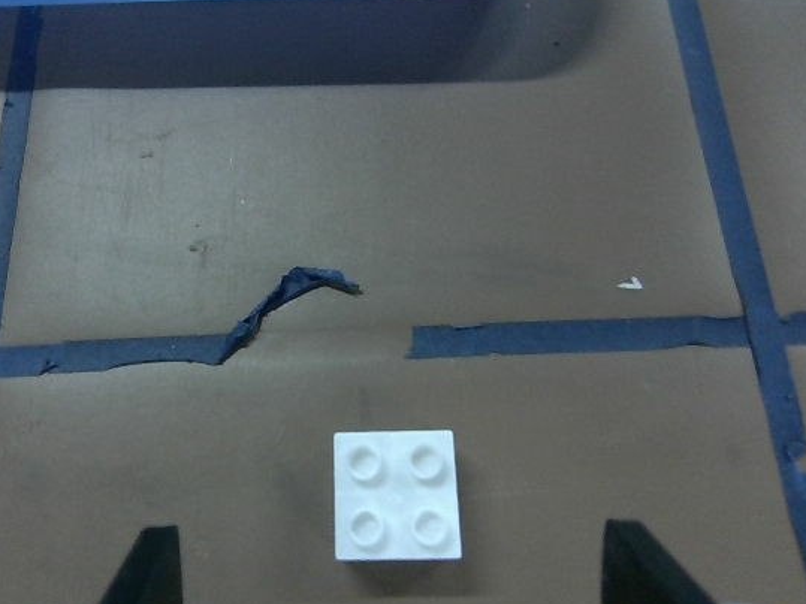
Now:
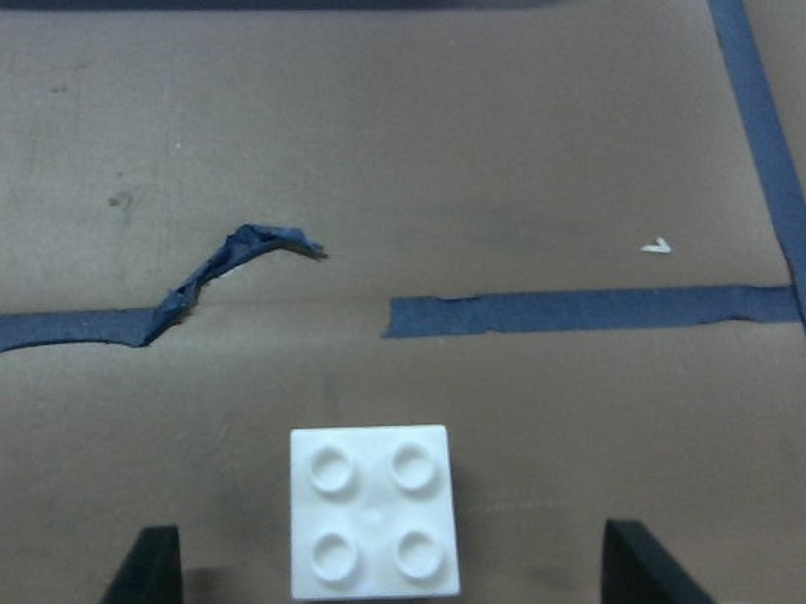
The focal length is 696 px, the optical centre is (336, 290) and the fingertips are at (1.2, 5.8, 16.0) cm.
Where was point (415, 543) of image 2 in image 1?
[428, 520]
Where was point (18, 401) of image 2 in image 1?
[124, 407]
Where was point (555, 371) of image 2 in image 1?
[544, 386]
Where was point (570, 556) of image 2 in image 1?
[553, 534]
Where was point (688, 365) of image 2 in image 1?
[653, 382]
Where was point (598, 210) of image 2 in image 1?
[583, 253]
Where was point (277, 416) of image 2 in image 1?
[323, 420]
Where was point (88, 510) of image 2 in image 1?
[179, 492]
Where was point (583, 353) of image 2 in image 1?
[568, 372]
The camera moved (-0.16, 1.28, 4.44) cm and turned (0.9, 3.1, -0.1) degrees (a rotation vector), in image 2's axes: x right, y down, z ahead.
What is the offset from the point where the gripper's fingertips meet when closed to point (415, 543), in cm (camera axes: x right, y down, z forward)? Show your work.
In image 1: (428, 520)
Lens distortion: small
Without the rotation = (428, 520) rotated by (-0.9, -3.1, 0.1) degrees = (390, 531)
Disparity in x = 390 - 415 = -25 px
Pixels from centre = 390 - 336 = 54 px
Depth = (focal length × move right - pixels from centre × move ahead) / disparity = (696 × (-0.16) - 54 × 4.44) / (-25) = (-111.36 - 239.76) / (-25) = -351.12 / (-25) = 14.0 cm
Right of the camera = (x - centre x) × depth / focal length = (415 - 336) × 14.0 / 696 = 1.6 cm
Down from the camera = (y - centre y) × depth / focal length = (543 - 290) × 14.0 / 696 = 5.1 cm
From the fingertips = (right, down, depth) - fingertips = (1.6, 5.1, 14.0) - (1.2, 5.8, 16.0) = (0.4, -0.7, -2.0) cm
Would closing now pinch that exact spot? yes
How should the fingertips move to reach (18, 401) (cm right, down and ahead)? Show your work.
In image 1: (124, 407)
Lens distortion: small
Without the rotation = (124, 407) rotated by (-0.9, -3.1, 0.1) degrees = (81, 420)
Disparity in x = 81 - 18 = 63 px
Pixels from centre = 81 - 336 = -255 px
Depth = (focal length × move right - pixels from centre × move ahead) / disparity = (696 × (-0.16) - (-255) × 4.44) / 63 = (-111.36 - (-1132.2)) / 63 = 1020.84 / 63 = 16.2 cm
Right of the camera = (x - centre x) × depth / focal length = (18 - 336) × 16.2 / 696 = -7.4 cm
Down from the camera = (y - centre y) × depth / focal length = (401 - 290) × 16.2 / 696 = 2.6 cm
From the fingertips = (right, down, depth) - fingertips = (-7.4, 2.6, 16.2) - (1.2, 5.8, 16.0) = (-8.6, -3.2, 0.2) cm
Would closing now pinch that exact spot? no
